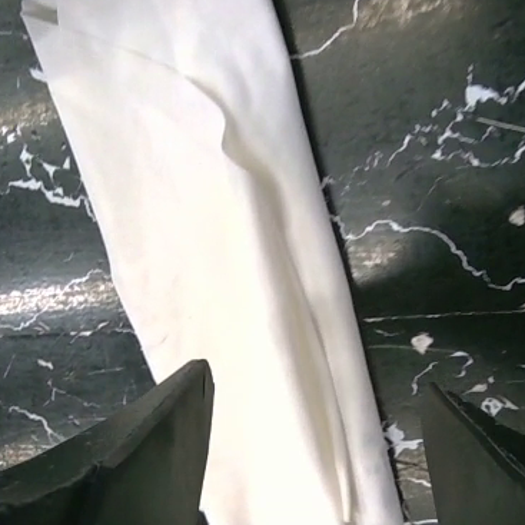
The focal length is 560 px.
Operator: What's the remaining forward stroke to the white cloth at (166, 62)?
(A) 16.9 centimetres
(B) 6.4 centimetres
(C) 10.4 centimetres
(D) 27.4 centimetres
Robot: (C) 10.4 centimetres
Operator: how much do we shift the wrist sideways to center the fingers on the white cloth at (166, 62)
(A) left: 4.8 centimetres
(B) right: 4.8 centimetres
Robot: (A) left: 4.8 centimetres
